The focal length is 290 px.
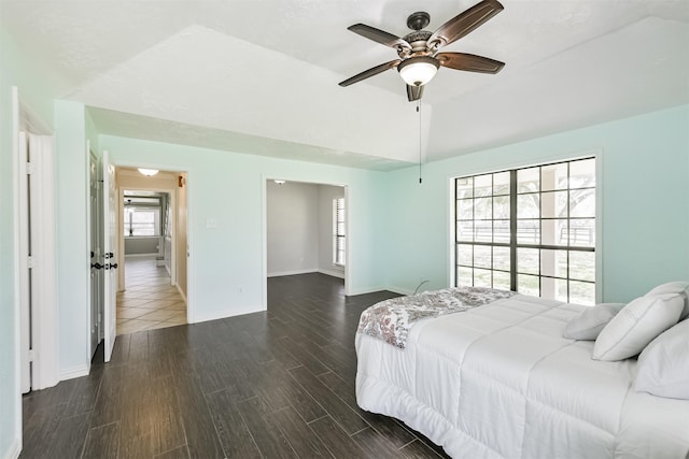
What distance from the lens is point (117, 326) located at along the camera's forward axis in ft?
12.8

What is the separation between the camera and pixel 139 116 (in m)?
2.87

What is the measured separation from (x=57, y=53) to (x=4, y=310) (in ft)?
5.83

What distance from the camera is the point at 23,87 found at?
193cm

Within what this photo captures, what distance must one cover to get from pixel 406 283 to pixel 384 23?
4278 mm

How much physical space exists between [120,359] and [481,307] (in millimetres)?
3458

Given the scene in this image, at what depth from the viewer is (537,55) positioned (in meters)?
2.60

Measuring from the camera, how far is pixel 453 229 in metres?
4.80

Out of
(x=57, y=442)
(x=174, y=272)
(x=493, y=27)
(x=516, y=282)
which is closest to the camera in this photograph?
(x=57, y=442)

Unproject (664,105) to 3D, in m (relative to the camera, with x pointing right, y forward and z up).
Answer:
(3.01, 2.77, 1.16)

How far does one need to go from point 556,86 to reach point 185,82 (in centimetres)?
357

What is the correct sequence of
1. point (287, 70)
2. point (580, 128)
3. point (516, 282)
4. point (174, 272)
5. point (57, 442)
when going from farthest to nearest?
point (174, 272), point (516, 282), point (580, 128), point (287, 70), point (57, 442)

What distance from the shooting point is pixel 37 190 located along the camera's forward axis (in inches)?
94.9

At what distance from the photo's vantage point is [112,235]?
3371 mm

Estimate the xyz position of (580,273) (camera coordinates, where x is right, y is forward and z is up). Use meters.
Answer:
(2.86, 3.57, -0.53)

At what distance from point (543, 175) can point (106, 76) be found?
4.85 m

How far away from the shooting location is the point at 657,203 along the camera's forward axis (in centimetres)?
285

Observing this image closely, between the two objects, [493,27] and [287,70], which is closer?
[493,27]

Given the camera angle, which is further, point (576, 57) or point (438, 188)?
point (438, 188)

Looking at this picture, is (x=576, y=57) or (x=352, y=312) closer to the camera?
(x=576, y=57)

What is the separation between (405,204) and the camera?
216 inches

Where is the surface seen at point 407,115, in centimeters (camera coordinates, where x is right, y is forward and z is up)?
(85, 396, 153)

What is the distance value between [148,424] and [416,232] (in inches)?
173
